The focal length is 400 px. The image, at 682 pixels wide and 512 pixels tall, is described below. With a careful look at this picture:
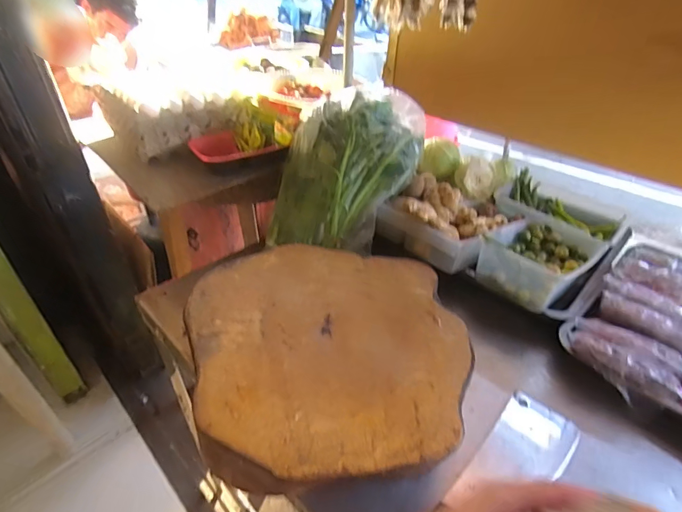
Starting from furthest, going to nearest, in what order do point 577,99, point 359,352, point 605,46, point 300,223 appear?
point 577,99, point 605,46, point 300,223, point 359,352

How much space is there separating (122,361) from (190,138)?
32.56 inches

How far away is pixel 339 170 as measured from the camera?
0.770 m

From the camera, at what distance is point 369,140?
2.573ft

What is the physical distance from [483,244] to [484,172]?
1.023ft

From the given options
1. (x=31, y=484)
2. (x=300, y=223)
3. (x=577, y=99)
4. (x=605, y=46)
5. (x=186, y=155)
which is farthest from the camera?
(x=577, y=99)

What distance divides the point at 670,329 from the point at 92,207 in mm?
1273

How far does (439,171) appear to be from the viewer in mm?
964

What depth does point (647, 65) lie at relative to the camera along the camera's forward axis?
4.052ft

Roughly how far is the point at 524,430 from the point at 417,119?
601mm

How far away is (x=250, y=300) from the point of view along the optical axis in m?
0.614

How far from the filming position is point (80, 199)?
104.0 centimetres

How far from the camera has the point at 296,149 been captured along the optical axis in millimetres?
837

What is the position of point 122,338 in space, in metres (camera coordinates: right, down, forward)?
(-0.699, 0.265, 1.295)

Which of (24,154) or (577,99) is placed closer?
(24,154)

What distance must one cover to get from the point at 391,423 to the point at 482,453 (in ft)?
0.543

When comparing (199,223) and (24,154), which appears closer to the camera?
(24,154)

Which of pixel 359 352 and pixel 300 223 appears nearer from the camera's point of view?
pixel 359 352

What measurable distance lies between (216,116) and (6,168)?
49.1cm

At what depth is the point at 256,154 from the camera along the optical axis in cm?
84.2

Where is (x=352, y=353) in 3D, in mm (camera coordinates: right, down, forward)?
(16, 130, 540)

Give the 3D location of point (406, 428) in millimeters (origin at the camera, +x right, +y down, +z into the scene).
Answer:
(74, 194, 454)

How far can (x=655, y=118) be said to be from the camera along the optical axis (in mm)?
1317
